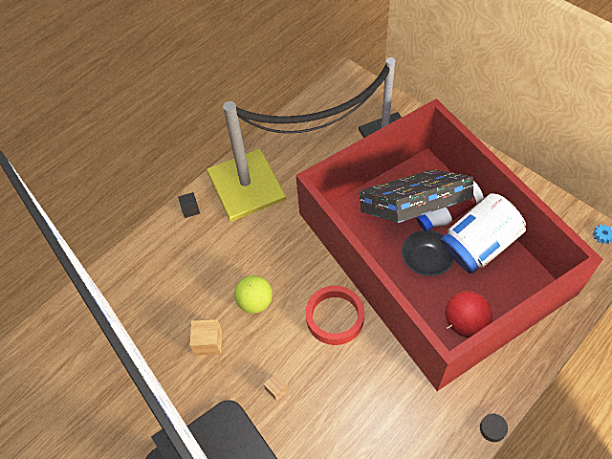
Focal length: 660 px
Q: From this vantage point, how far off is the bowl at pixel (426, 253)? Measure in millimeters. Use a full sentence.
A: The bowl at pixel (426, 253) appears at a camera distance of 1142 millimeters.
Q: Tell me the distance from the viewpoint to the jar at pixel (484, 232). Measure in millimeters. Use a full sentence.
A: The jar at pixel (484, 232) sits 1035 millimeters from the camera.
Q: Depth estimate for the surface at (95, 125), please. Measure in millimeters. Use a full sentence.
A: From the lens, the surface at (95, 125) is about 2524 millimeters away.
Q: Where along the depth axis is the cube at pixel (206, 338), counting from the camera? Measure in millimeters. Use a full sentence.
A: The camera depth at the cube at pixel (206, 338) is 1039 millimeters.
